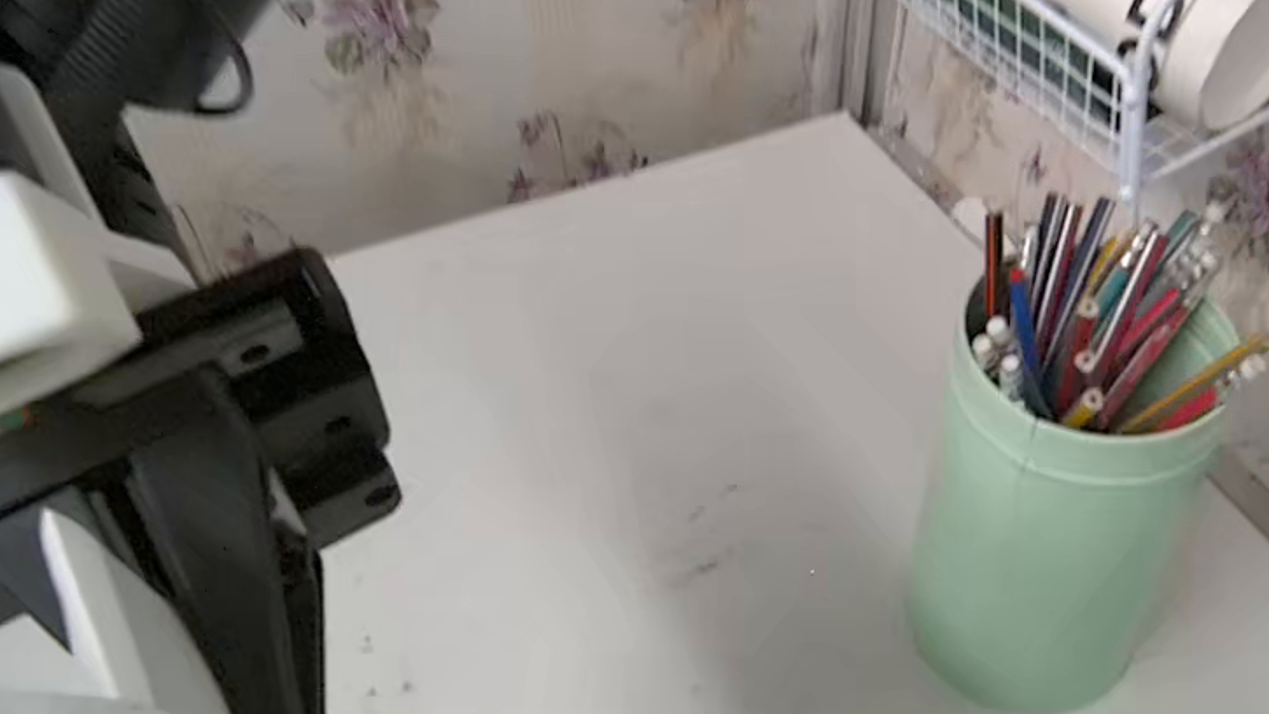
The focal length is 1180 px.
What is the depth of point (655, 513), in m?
0.57
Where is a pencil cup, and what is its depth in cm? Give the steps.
Location: (1052, 518)
Edge pixels: (925, 504), (1163, 576)
Apparent size = sqrt((1163 - 925)^2 + (576 - 504)^2) = 249 px
Actual size ≈ 9.3 cm
Distance = focal length * actual size / apparent size = 1180 * 9.3 / 249 = 44.1 cm
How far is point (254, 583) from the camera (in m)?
0.21
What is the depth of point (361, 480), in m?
0.26
